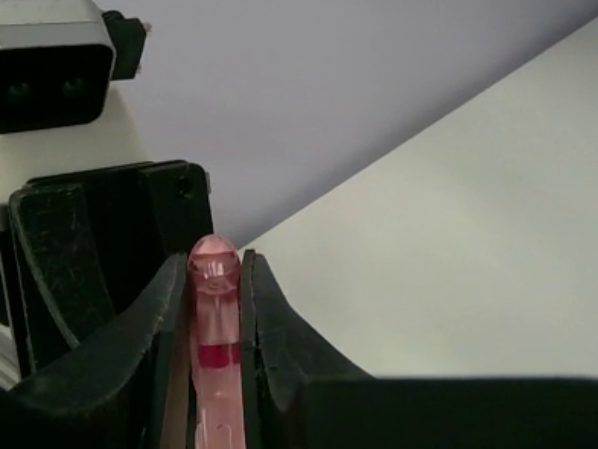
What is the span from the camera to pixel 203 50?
0.702 m

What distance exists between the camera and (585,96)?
2.275 feet

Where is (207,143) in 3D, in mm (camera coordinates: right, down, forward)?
(-119, -104, 768)

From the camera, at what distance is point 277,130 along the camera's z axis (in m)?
0.786

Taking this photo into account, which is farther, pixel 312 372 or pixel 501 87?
pixel 501 87

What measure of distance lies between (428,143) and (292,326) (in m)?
0.700

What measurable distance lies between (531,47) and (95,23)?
2.473 feet

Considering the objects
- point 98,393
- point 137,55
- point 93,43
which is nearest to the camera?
point 98,393

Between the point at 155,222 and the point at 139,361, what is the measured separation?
0.118 metres

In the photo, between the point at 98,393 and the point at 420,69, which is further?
the point at 420,69

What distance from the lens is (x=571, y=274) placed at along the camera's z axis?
1.785 ft

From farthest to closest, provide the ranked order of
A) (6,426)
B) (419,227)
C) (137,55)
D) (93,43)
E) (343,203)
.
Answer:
(343,203) > (419,227) > (137,55) > (93,43) > (6,426)

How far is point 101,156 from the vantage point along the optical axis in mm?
204

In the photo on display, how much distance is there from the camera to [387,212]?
71.6 cm

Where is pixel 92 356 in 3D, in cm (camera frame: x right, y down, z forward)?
(-2.9, 1.9, 8.4)

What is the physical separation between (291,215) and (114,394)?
788mm

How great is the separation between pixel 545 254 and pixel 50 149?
487 mm

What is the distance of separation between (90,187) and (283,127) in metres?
0.610

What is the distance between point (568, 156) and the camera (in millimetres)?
643

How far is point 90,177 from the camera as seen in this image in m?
0.190

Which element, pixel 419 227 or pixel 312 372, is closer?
pixel 312 372

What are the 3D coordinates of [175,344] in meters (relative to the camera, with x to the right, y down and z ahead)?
(-0.020, 0.019, 0.096)

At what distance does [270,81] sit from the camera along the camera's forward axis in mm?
746
